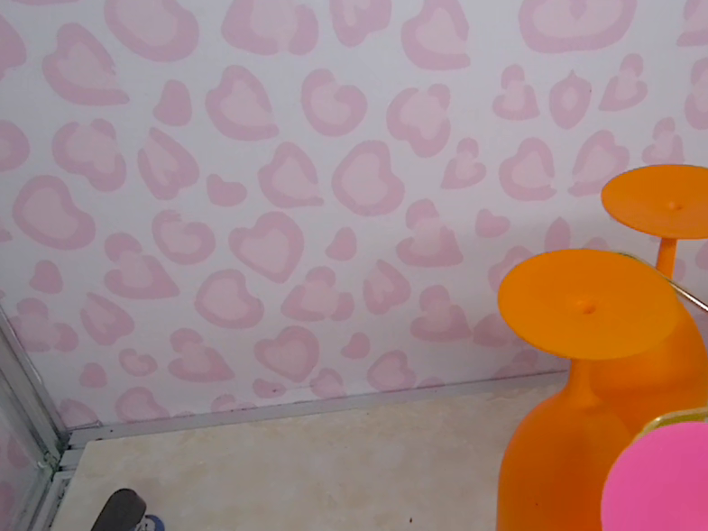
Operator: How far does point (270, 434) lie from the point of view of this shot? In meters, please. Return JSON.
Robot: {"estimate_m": 0.677}
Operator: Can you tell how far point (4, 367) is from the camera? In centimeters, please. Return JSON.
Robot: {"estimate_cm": 67.0}
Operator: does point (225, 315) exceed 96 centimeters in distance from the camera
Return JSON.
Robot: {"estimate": false}
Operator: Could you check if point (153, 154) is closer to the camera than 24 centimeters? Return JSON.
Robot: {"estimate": false}
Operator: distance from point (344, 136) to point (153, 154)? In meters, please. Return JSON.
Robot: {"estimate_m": 0.174}
